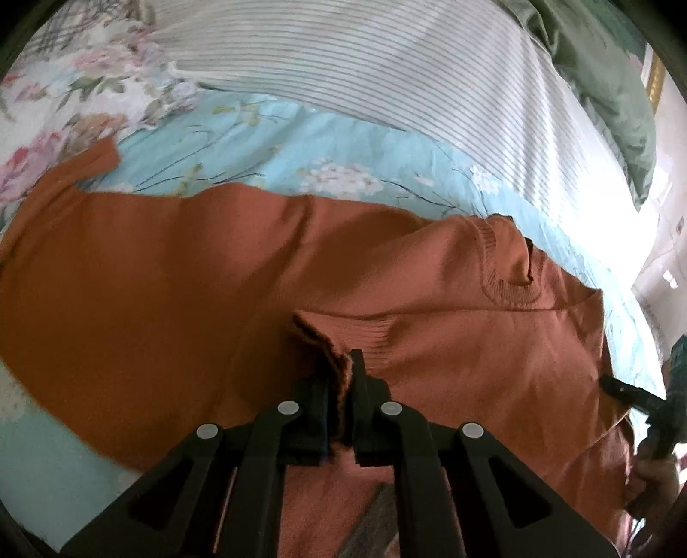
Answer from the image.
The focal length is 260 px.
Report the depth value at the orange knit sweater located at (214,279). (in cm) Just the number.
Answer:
14.1
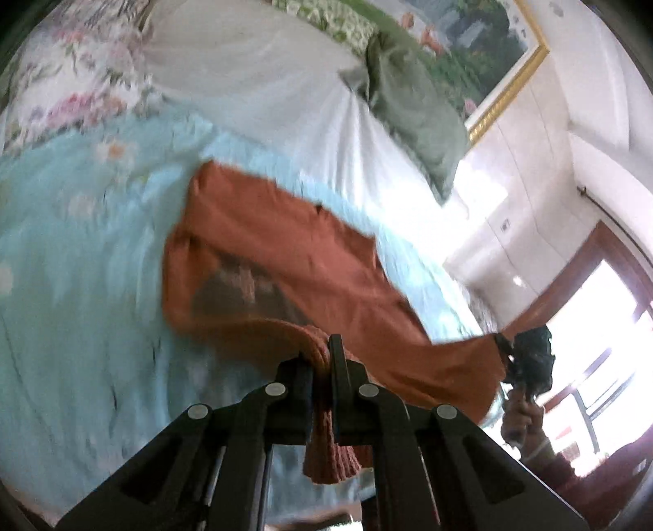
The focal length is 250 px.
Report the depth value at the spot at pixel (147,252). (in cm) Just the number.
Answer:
22.6
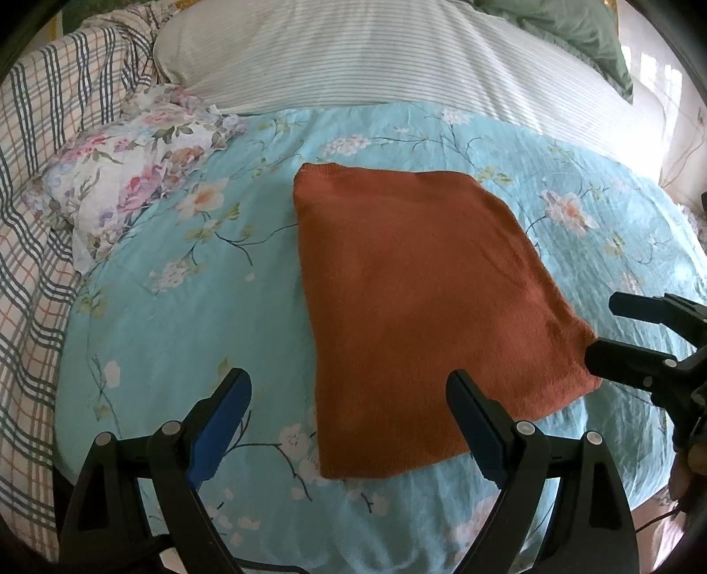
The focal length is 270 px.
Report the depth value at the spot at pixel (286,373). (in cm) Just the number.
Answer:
20.7
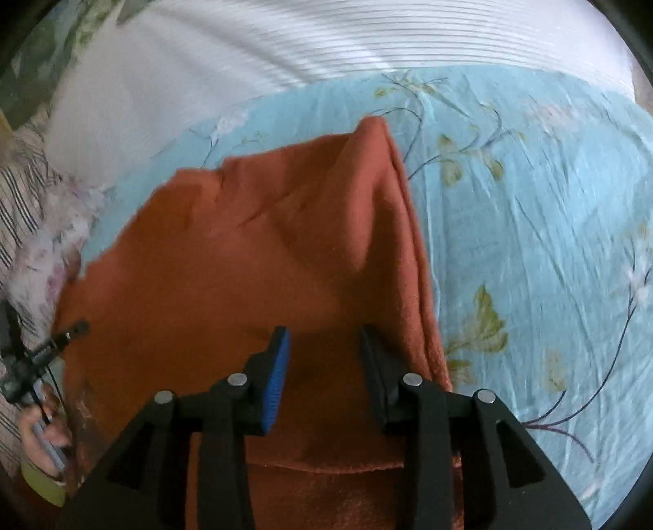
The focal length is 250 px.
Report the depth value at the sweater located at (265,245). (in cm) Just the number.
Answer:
17.5
